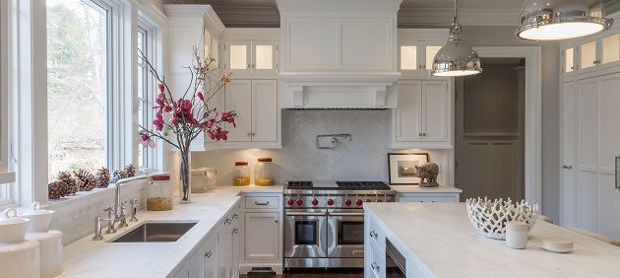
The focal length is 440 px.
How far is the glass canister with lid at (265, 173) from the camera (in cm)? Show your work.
Endpoints: (264, 157), (264, 186)
Real span: about 32.1 cm
Span in pixels = 186 - 157 = 29 px
Distance from the camera = focal length * real span / span in pixels = 440 * 32.1 / 29 = 487.0 cm
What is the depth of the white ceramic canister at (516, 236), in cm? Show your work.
Endpoints: (516, 220), (516, 249)
Real span: about 12.4 cm
Span in pixels = 249 - 220 = 29 px
Distance from the camera = focal length * real span / span in pixels = 440 * 12.4 / 29 = 188.1 cm
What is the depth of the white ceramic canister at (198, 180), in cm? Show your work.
Endpoints: (198, 169), (198, 192)
Real span: about 22.4 cm
Span in pixels = 192 - 169 = 23 px
Distance from the camera = focal length * real span / span in pixels = 440 * 22.4 / 23 = 428.5 cm
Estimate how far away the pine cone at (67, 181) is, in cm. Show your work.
Endpoints: (60, 171), (74, 194)
Real span: about 13.6 cm
Span in pixels = sqrt((74 - 60)^2 + (194 - 171)^2) = 27 px
Distance from the camera = focal length * real span / span in pixels = 440 * 13.6 / 27 = 221.6 cm
